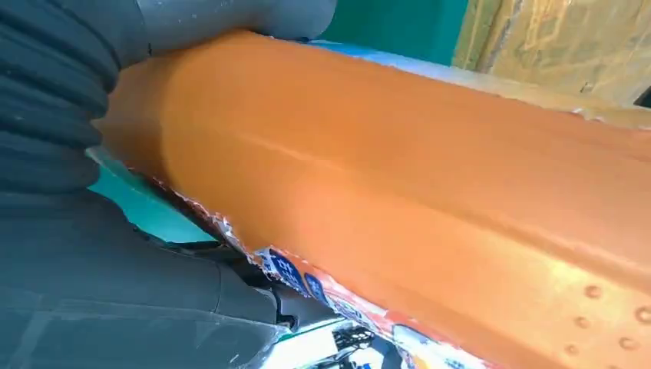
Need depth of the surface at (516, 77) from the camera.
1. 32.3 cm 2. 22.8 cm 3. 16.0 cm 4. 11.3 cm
1
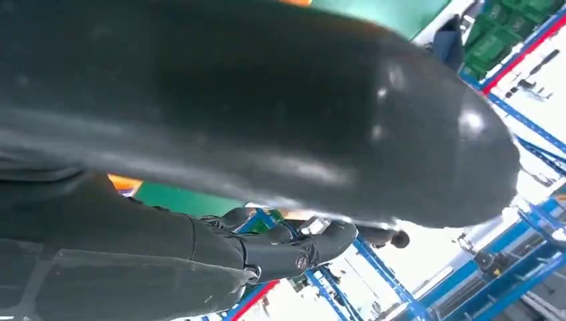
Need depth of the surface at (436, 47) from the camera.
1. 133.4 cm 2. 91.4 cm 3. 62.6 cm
2
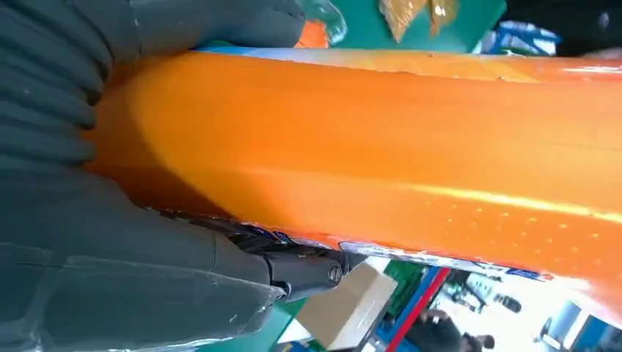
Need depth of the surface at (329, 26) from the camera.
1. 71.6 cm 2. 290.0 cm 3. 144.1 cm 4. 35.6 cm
4
